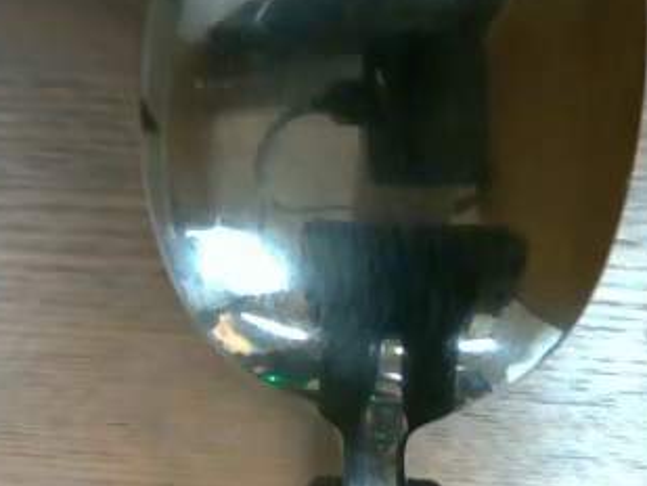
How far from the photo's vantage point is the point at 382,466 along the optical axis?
89 millimetres

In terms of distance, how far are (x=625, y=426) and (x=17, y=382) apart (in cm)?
9.5

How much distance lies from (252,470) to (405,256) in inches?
2.42

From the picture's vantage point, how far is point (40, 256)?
0.097 m

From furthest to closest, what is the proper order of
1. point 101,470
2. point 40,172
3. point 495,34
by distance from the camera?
point 101,470 > point 40,172 > point 495,34

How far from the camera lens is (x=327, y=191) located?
0.221 feet

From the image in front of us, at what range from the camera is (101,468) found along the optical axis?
0.118m

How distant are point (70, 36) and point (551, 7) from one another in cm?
5.4

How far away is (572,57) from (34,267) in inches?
3.00

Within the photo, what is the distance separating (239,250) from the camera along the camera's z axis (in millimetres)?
72

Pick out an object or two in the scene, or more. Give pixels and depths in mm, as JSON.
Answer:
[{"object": "metal spoon", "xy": [388, 139], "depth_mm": 64}]

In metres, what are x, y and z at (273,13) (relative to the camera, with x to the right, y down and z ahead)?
(-0.004, -0.021, 0.063)

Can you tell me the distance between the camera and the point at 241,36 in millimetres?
64

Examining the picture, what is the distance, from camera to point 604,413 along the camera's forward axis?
0.318 ft

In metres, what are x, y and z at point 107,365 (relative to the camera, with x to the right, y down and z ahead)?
(-0.033, 0.019, 0.106)

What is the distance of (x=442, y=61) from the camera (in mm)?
62

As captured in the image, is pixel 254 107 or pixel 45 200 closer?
pixel 254 107

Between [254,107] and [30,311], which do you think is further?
[30,311]
